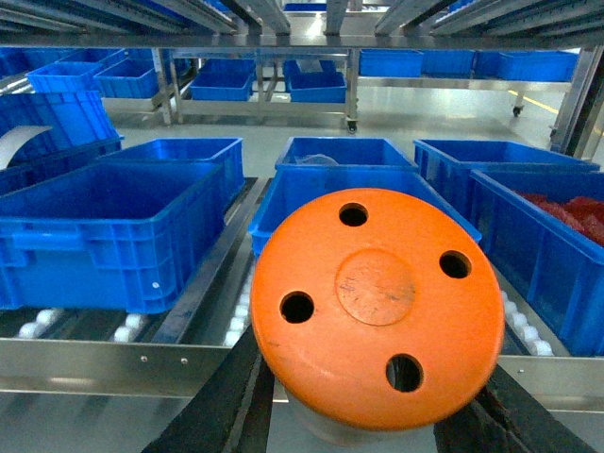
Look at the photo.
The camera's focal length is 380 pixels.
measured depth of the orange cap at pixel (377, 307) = 64 millimeters
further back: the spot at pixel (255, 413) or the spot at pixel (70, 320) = the spot at pixel (70, 320)
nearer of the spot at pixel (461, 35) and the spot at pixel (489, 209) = the spot at pixel (489, 209)
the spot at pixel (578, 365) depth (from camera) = 512 millimeters
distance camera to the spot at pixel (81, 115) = 1153 millimeters
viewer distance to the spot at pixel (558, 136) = 1108 millimeters
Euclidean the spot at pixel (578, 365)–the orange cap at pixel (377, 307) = 593 millimeters
